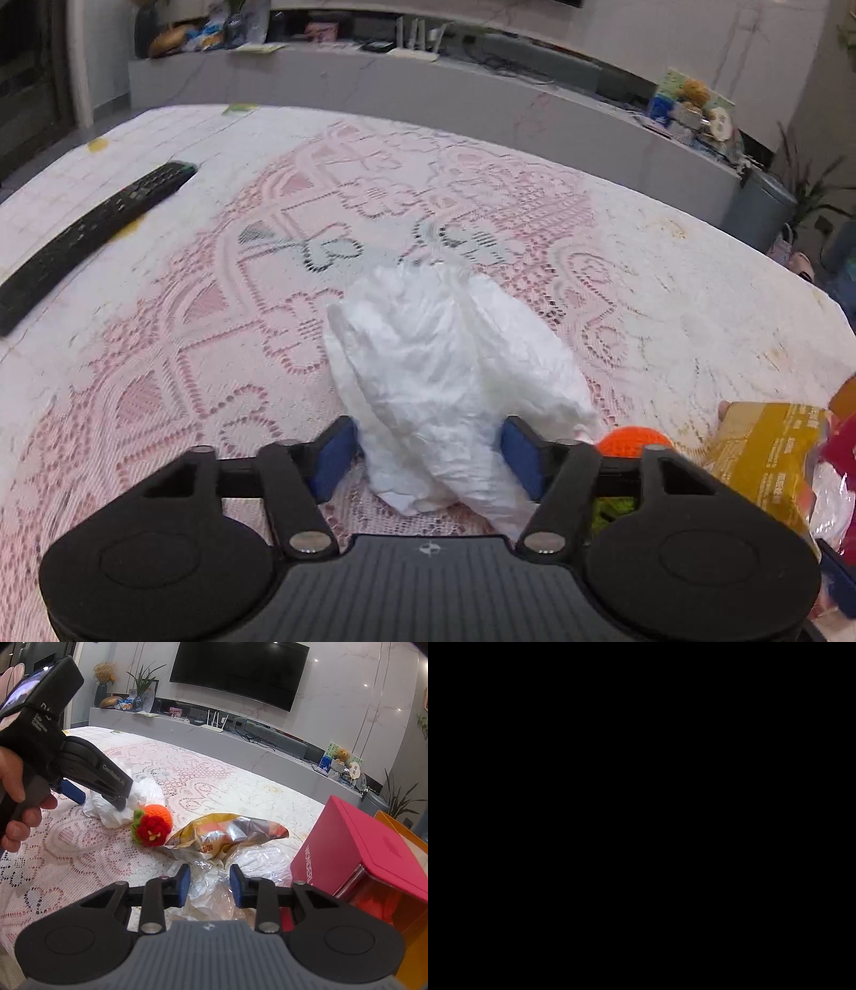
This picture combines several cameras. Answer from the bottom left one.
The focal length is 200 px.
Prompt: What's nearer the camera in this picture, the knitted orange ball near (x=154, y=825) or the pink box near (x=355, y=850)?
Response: pink box

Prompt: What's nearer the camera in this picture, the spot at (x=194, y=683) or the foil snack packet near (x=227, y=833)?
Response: foil snack packet near (x=227, y=833)

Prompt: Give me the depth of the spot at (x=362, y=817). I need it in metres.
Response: 0.149

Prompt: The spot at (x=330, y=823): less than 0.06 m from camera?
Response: no

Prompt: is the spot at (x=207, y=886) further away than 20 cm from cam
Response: no

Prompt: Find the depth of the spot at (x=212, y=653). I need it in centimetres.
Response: 130.9

